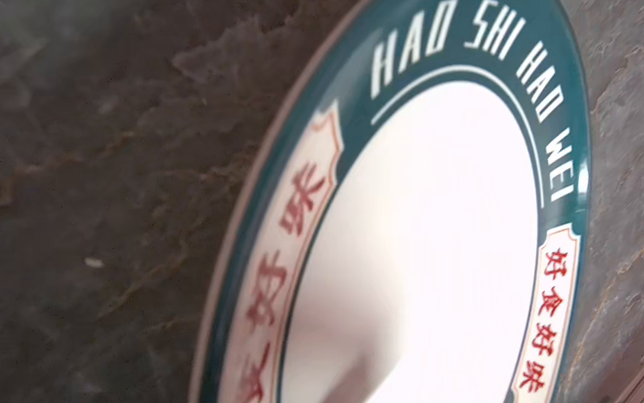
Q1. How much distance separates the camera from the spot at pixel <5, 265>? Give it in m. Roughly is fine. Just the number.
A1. 0.07

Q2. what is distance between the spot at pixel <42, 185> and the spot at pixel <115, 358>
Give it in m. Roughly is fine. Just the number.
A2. 0.03

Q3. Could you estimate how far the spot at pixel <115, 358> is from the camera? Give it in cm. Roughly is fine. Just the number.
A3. 9

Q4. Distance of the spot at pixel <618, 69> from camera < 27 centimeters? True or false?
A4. True

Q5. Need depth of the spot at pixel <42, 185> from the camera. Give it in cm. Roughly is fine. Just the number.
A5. 8

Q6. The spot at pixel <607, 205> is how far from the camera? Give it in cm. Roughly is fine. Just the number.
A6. 21

